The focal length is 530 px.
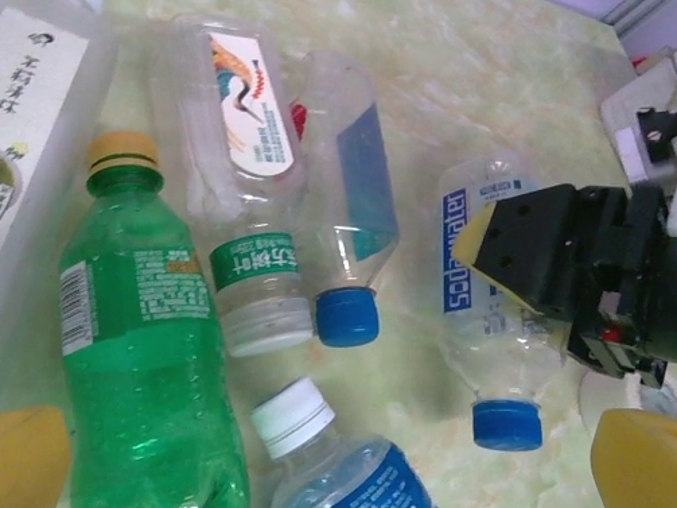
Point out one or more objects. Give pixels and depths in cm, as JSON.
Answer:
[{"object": "green bottle", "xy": [150, 373], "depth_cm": 18.0}]

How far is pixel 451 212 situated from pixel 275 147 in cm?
11.7

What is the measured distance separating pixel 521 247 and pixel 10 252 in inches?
8.16

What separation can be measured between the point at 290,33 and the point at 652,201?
0.26 meters

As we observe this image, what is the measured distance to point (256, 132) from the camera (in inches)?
9.49

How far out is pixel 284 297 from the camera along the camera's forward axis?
23.3cm

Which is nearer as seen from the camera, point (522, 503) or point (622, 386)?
point (522, 503)

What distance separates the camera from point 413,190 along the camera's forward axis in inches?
14.61

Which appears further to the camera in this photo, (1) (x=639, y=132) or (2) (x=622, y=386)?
(2) (x=622, y=386)

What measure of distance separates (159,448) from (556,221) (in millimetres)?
189

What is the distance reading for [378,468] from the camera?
0.20m

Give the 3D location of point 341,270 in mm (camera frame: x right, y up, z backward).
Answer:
(1, -8, -258)

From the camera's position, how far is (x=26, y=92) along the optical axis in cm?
19.4

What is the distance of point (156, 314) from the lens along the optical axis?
0.18 metres

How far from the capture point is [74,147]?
0.21m

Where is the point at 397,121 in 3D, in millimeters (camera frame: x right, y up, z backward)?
(44, 99, -394)

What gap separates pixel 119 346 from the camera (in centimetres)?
17.9
